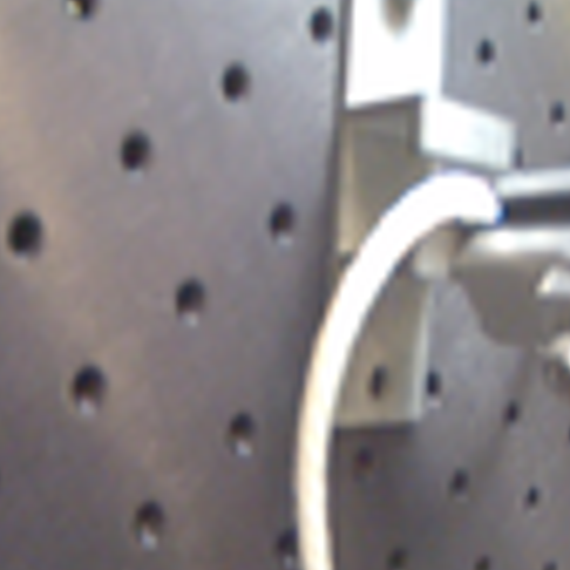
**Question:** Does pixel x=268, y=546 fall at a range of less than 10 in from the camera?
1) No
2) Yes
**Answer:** 2)

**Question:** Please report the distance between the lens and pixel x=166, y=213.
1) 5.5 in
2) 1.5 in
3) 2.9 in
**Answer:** 1)

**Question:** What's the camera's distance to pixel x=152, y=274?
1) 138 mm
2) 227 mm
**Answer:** 1)

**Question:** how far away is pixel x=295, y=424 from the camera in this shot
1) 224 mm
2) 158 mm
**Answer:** 2)

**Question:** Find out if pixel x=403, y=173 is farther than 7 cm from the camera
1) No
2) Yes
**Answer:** 2)

